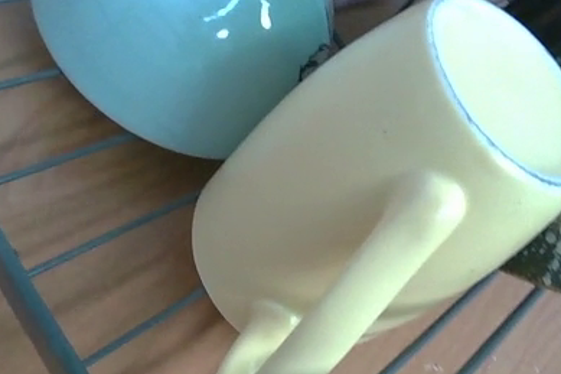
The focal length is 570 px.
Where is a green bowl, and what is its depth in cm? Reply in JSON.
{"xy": [182, 20], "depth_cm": 16.6}
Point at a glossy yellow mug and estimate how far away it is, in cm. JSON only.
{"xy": [368, 194], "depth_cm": 12.2}
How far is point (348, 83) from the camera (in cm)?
12.4
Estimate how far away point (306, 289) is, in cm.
14.2
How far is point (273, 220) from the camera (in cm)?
13.9
